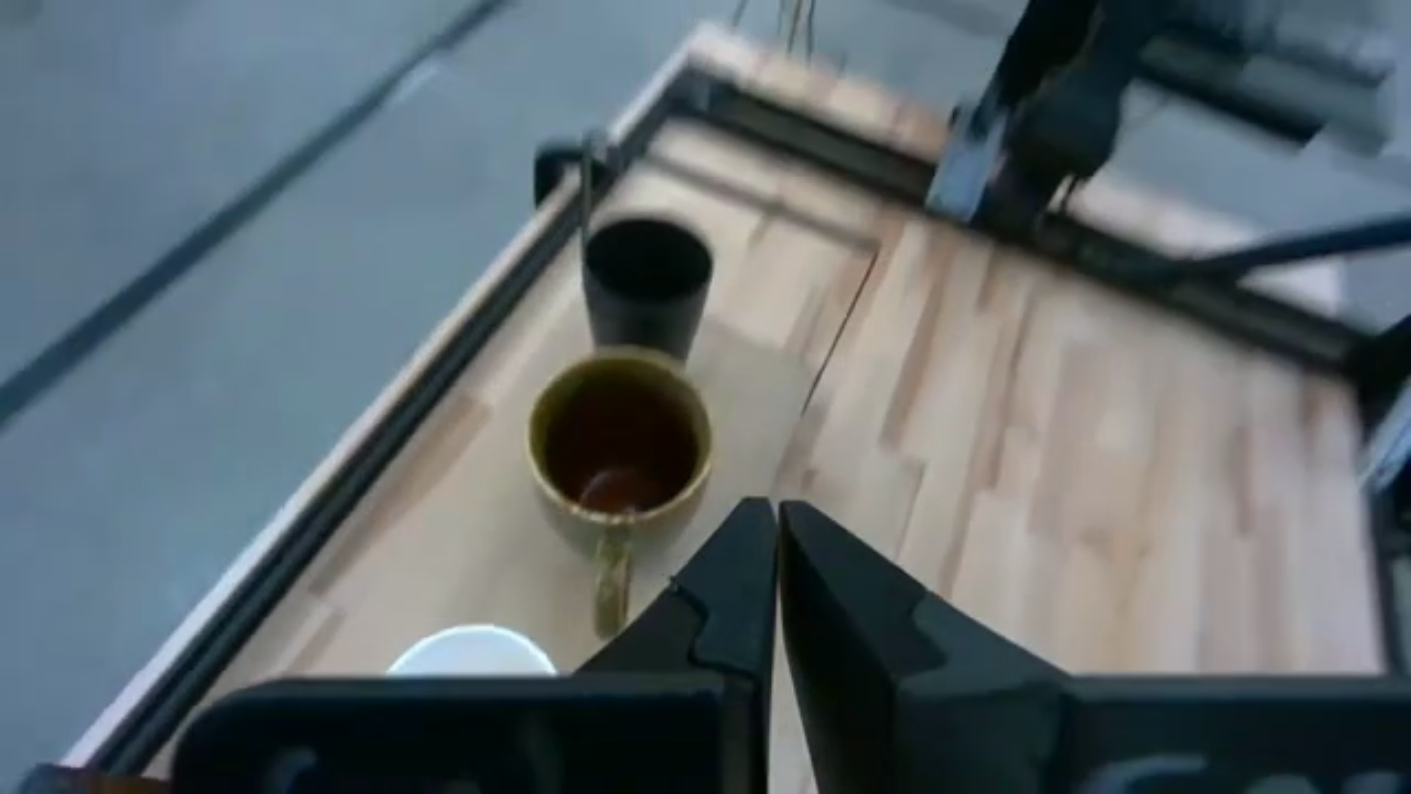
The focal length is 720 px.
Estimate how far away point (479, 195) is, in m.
1.961
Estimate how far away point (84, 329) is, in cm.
157.8
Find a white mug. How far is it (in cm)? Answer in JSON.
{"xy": [488, 649], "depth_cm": 35.8}
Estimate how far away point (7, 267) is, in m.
1.630
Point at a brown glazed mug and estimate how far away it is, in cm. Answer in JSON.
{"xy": [620, 420], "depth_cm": 44.0}
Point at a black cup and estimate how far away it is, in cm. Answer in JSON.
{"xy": [644, 256], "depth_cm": 48.1}
